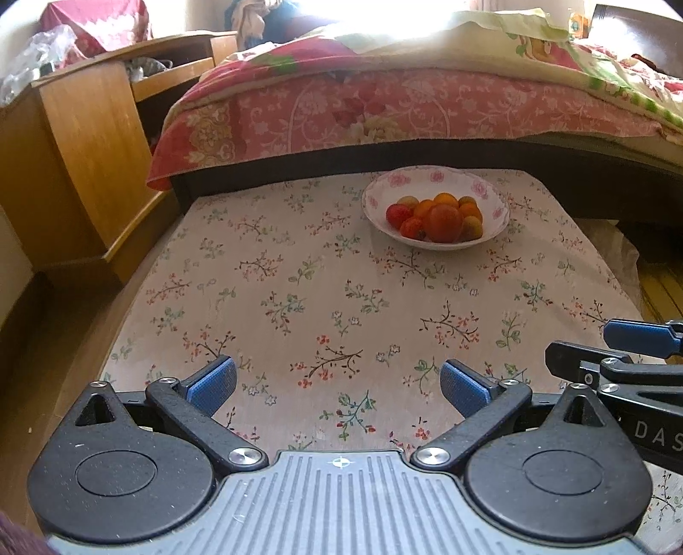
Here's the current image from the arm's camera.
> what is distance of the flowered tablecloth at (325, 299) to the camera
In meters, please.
0.319 meters
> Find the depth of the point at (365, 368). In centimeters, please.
26.1 centimeters
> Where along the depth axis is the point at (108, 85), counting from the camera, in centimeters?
57.4 centimeters
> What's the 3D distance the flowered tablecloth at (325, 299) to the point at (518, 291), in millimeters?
202 millimeters
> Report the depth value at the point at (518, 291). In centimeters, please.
29.5 centimeters
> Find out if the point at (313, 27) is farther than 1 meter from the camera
yes
